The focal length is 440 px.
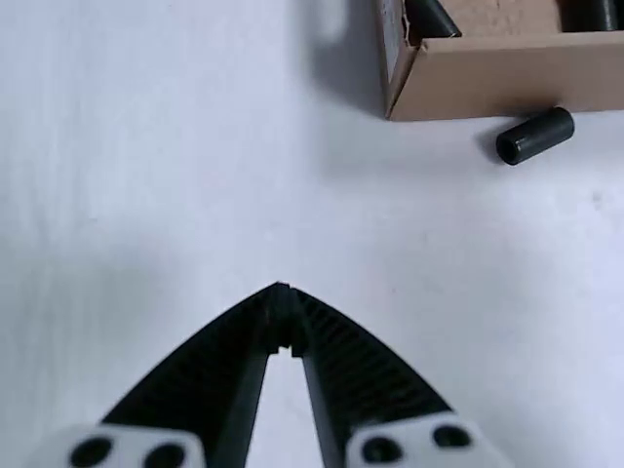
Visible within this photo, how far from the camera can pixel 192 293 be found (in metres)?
0.217

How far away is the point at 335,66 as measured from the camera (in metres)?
0.246

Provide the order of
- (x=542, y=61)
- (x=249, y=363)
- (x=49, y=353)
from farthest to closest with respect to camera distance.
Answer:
(x=49, y=353) > (x=542, y=61) > (x=249, y=363)

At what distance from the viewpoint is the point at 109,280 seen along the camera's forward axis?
0.218 meters

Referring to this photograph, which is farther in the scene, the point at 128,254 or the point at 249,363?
the point at 128,254

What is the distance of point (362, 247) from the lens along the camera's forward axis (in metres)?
0.223

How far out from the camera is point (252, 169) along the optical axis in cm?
23.2

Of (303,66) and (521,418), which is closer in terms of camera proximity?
(521,418)

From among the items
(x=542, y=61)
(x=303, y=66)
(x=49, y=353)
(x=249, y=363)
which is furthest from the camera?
(x=303, y=66)

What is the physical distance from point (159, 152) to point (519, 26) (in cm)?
21.2

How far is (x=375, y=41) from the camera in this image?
250mm

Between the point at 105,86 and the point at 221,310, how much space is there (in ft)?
0.458

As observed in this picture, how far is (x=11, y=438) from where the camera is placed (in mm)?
201

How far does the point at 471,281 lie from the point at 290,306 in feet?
0.418

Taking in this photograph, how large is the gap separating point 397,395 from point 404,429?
0.036ft

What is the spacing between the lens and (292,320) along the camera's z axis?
12.2 cm

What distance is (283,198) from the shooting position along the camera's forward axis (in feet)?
0.751

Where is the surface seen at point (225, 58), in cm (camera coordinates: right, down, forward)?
(-4.8, -9.8, 24.6)

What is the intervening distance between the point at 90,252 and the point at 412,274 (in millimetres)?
162

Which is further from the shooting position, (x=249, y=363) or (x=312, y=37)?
(x=312, y=37)

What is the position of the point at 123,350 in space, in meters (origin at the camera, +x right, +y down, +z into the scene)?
(-0.090, 0.055, 0.211)

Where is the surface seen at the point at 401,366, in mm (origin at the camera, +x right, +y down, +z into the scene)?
(20, 29, 98)

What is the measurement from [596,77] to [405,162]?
0.094m
